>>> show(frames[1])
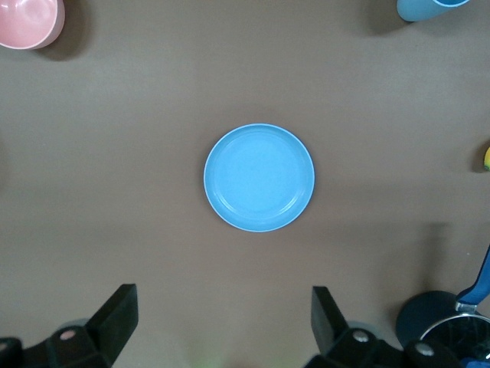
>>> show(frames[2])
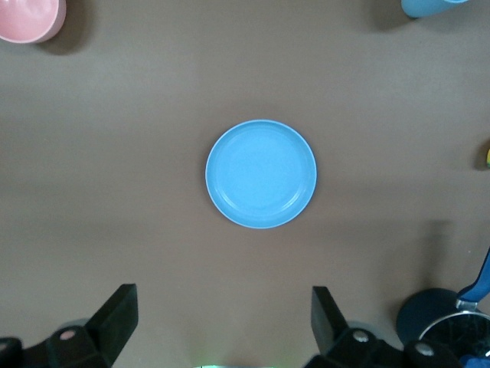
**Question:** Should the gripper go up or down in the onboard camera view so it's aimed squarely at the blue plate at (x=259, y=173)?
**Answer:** up

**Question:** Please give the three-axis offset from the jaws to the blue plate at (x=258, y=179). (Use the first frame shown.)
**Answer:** right by 1.4 inches, then up by 1.0 inches, then forward by 15.4 inches

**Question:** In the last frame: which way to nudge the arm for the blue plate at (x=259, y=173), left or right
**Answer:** right

